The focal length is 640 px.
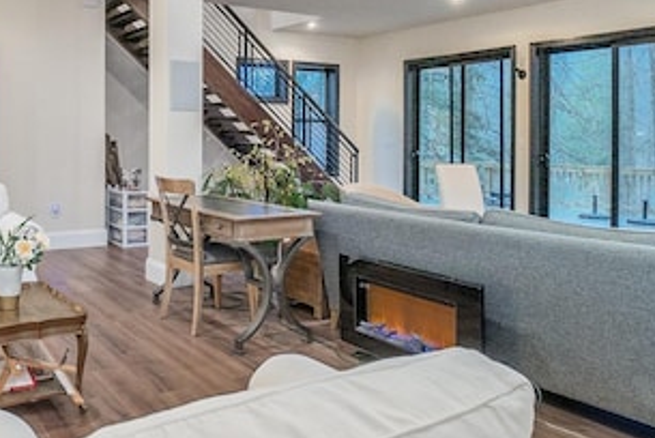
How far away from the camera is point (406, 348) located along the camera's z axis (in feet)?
11.7

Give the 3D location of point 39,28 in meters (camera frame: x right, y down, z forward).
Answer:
(-2.83, -1.87, 5.79)

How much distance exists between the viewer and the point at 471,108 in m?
9.14

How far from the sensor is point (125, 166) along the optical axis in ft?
25.8

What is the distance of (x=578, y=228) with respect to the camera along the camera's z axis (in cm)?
328

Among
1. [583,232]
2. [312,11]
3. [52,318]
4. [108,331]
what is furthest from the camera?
[312,11]

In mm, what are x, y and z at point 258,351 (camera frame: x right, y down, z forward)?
(-414, 736, 3792)

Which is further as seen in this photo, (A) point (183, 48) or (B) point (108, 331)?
(A) point (183, 48)

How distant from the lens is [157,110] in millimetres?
4930

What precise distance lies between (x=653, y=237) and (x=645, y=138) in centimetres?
512

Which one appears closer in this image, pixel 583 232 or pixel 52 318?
pixel 52 318

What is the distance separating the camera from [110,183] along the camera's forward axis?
22.4 feet

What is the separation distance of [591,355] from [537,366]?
10.5 inches

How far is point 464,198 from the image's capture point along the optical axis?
5448 mm

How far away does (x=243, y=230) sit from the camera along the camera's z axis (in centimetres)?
363

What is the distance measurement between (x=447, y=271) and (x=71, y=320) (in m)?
1.82

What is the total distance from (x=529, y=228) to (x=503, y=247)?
275mm

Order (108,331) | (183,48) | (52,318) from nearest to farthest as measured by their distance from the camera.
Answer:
1. (52,318)
2. (108,331)
3. (183,48)

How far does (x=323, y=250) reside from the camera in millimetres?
4203

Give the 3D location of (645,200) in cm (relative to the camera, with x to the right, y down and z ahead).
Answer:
(326, -27, 779)

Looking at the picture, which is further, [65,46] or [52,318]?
[65,46]

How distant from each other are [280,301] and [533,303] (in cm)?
151

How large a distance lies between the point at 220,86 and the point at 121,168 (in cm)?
154
